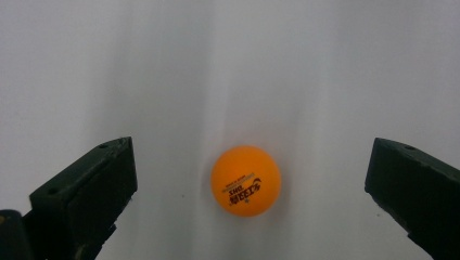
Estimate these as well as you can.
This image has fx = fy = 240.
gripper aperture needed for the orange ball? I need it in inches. 1.5 inches
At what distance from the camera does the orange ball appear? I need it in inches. 4.7 inches
